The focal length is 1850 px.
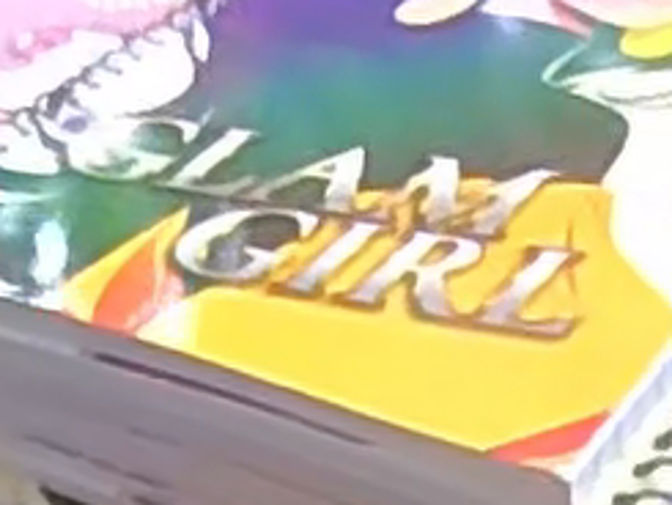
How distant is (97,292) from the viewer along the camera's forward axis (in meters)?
0.30

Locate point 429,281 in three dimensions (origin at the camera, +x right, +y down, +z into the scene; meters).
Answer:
(0.015, 0.005, 0.292)

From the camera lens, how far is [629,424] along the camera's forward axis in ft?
0.85

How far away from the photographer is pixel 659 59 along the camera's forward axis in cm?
34.2

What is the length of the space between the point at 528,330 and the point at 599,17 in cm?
10.2

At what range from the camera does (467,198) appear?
0.31 meters

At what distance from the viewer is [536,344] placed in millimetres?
275

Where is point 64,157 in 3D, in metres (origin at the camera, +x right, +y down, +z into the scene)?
(-0.049, -0.017, 0.345)

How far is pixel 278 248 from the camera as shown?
0.30 metres

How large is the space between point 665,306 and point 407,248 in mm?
47

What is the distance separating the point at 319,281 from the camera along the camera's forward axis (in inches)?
11.68

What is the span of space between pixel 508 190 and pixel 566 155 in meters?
0.01

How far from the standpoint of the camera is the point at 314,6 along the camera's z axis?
1.251 feet

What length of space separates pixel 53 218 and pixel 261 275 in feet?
0.15

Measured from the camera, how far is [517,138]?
0.33 metres

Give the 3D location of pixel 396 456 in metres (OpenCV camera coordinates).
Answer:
(0.009, 0.030, 0.270)
